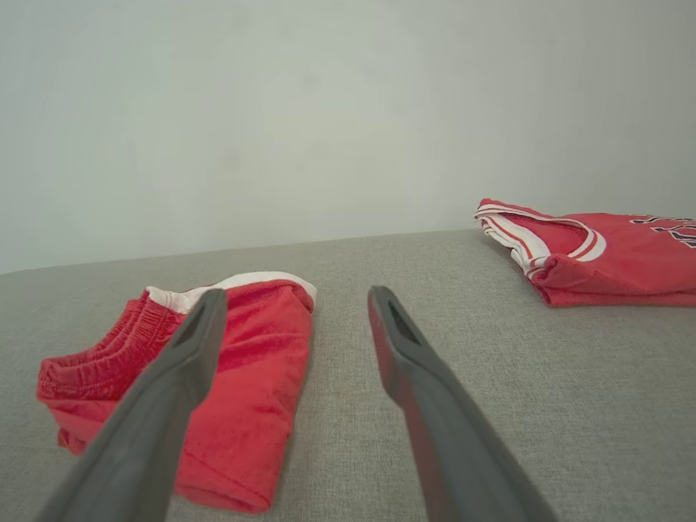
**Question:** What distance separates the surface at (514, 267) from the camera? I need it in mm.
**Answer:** 360 mm from the camera.

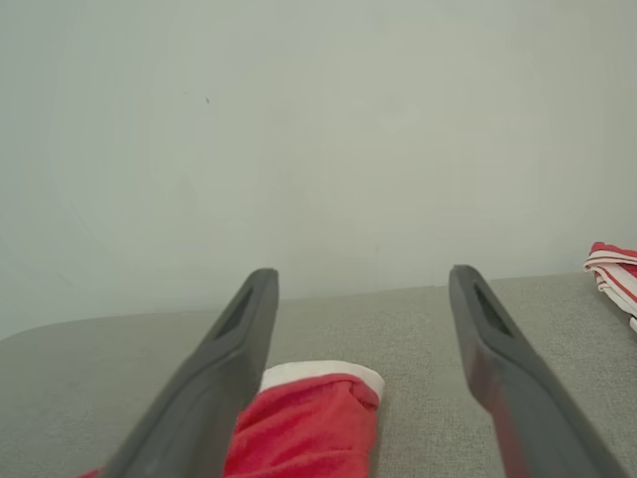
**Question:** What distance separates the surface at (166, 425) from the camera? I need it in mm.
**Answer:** 70 mm from the camera.

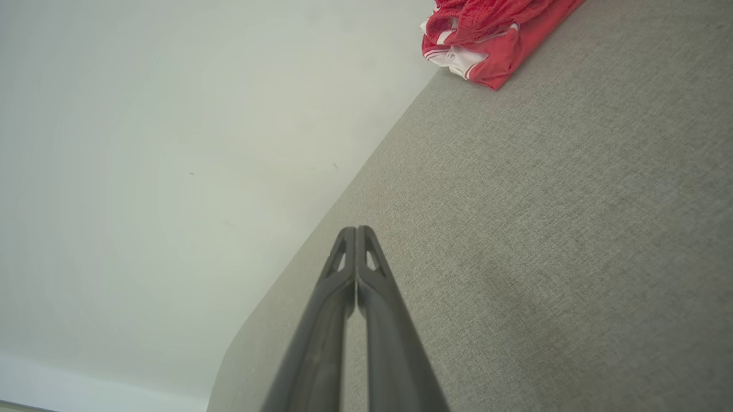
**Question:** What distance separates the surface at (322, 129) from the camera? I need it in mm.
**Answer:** 583 mm from the camera.

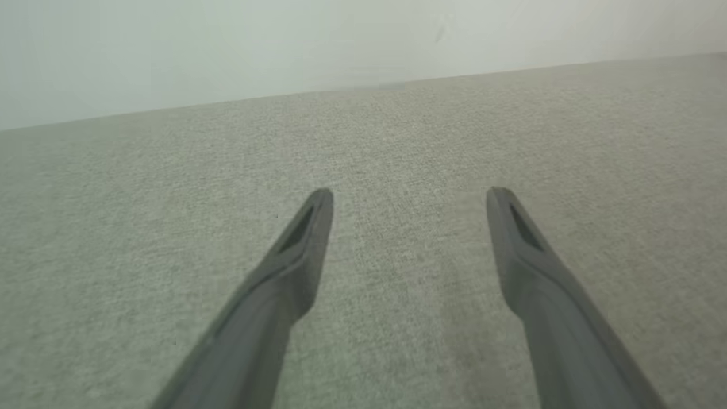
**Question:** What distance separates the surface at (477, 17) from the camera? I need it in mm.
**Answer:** 465 mm from the camera.

